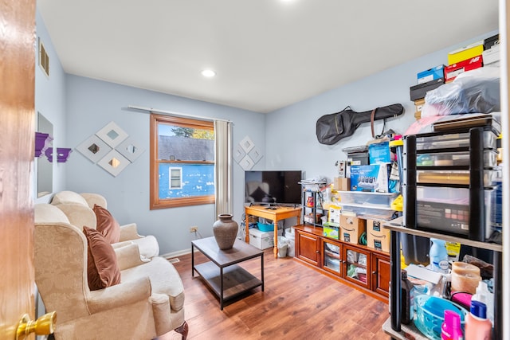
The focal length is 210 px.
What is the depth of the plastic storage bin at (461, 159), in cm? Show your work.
Edges: (416, 158), (496, 158)
Real size ~ 26.5 cm
Apparent size = 496 - 416 = 80 px
Depth = focal length * real size / apparent size = 210 * 26.5 / 80 = 69.6 cm
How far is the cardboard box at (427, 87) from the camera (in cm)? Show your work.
Edges: (409, 93), (444, 82)
Real size ~ 36.3 cm
Apparent size = sqrt((444 - 409)**2 + (93 - 82)**2) = 37 px
Depth = focal length * real size / apparent size = 210 * 36.3 / 37 = 206.0 cm
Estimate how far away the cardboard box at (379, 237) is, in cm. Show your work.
Edges: (378, 219), (378, 250)
Real size ~ 33.0 cm
Apparent size = 250 - 219 = 31 px
Depth = focal length * real size / apparent size = 210 * 33.0 / 31 = 223.5 cm
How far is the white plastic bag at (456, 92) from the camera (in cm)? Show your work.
Edges: (424, 98), (499, 93)
Real size ~ 29.9 cm
Apparent size = sqrt((499 - 424)**2 + (98 - 93)**2) = 75 px
Depth = focal length * real size / apparent size = 210 * 29.9 / 75 = 83.7 cm
